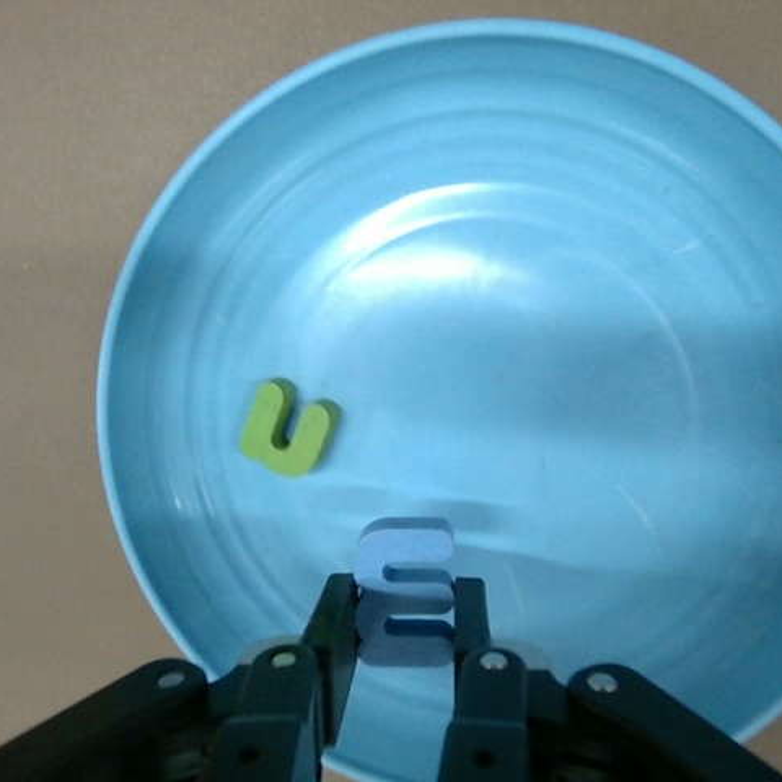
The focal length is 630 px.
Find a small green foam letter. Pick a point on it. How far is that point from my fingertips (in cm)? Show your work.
Where the fingertips would meet: pixel (403, 636), depth ≈ 16.4 cm
Small green foam letter: pixel (292, 456), depth ≈ 17.6 cm
Ahead = object depth − fingertip depth = 17.6 − 16.4 = 1.2 cm
Right of the fingertips ≈ -3.2 cm
Down from the fingertips ≈ -4.6 cm
Distance = √(ahead² + right² + down²) = √(1.2² + (-3.2)² + (-4.6)²) = 5.7 cm
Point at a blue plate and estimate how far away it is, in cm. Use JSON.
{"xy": [592, 313], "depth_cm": 16.6}
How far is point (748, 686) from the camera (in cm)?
16.1
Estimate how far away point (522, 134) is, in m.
0.156
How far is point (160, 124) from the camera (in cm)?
17.4
